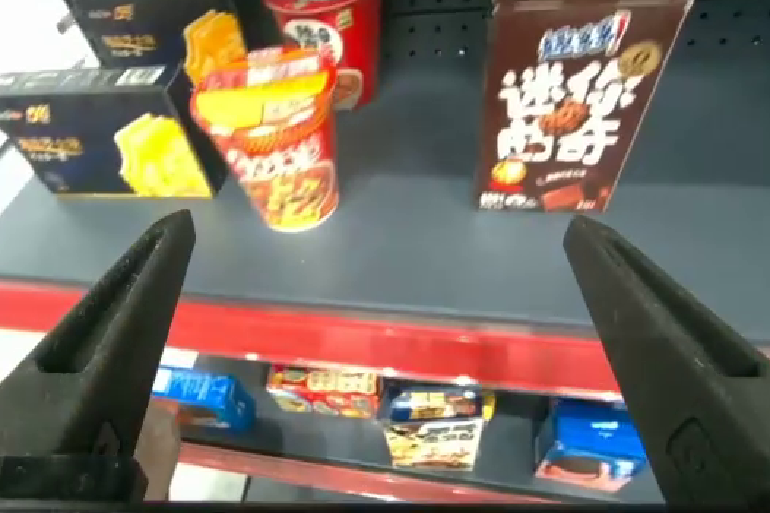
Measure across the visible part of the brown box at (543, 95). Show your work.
Physical size ≈ 9.0 cm
Edges: (486, 91), (649, 103)
Size in pixels = √((649 - 486)² + (103 - 91)²) = 163 px
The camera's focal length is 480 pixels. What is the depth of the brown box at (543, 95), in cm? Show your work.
Depth = focal length × physical size / size in pixels = 480 × 9.0 / 163 = 26.5 cm
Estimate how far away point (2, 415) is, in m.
0.070
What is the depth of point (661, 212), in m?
0.334
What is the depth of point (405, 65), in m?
0.482
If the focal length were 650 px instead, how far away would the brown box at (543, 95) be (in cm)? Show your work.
Depth = focal length × physical size / size in pixels = 650 × 9.0 / 163 = 35.9 cm
